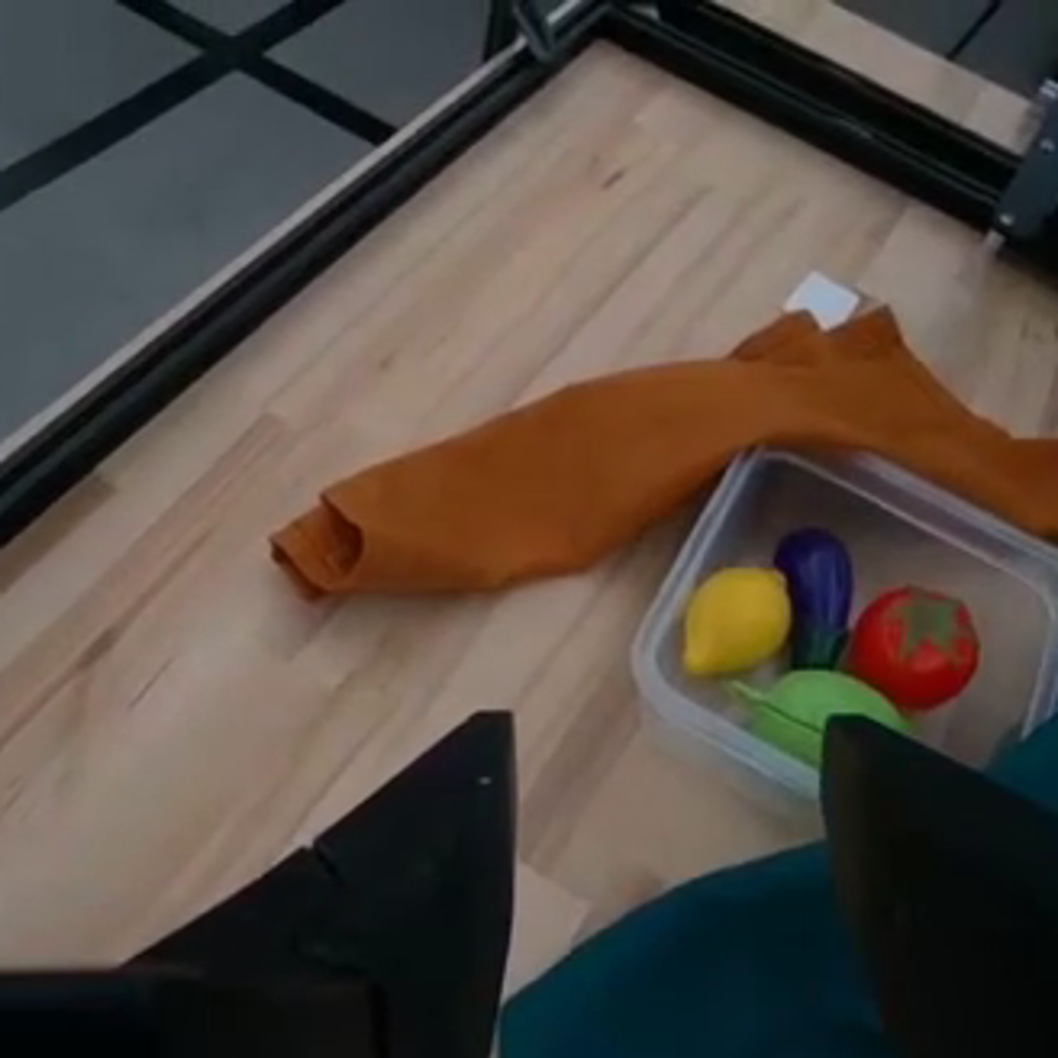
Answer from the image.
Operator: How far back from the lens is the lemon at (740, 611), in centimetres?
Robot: approx. 45.6cm
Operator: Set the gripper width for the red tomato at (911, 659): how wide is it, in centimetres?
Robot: approx. 5.4cm
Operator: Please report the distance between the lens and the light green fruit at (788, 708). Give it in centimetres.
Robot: approx. 43.5cm
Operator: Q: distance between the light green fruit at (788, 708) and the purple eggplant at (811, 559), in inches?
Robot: approx. 3.3in
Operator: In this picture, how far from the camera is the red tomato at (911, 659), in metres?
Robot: approx. 0.456m
